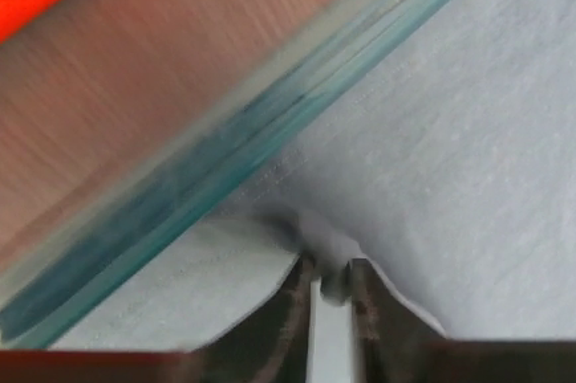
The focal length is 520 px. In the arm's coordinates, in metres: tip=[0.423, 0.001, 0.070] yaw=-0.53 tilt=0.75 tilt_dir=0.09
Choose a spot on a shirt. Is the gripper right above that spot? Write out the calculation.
Shirt: at (544, 134)
Going straight down, the gripper lands at: (243, 197)
Offset right in the picture ≈ 0.182 m
Offset up in the picture ≈ -0.013 m, ignoring height (the point only appears above the landing spot because of the viewpoint)
Picture right, in the arm's axes = (cos(yaw), sin(yaw)) = (cos(-0.53), sin(-0.53)) = (0.863, -0.506)
Picture up, in the arm's axes = (-sin(yaw), cos(yaw)) = (0.506, 0.863)
Move = offset right × picture right + offset up × picture up = 0.182 × (0.863, -0.506) + (-0.013) × (0.506, 0.863) = (0.150, -0.103) m
Goal = tip + move = (0.423, 0.001) + (0.150, -0.103) = (0.573, -0.102) m
Distance to move = √(0.150² + (-0.103)²) = 0.182 m
Lined up (within 0.02 m)? 0.182 ≥ 0.02, so no
